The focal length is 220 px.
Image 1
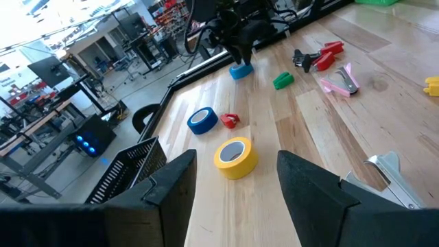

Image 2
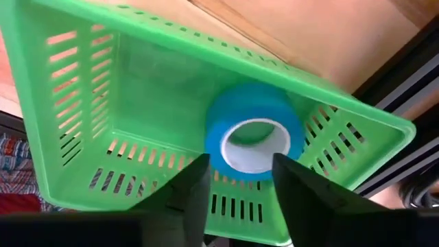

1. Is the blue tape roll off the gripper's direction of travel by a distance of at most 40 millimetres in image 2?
Yes.
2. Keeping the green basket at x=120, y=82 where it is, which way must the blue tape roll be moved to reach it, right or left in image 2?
Left.
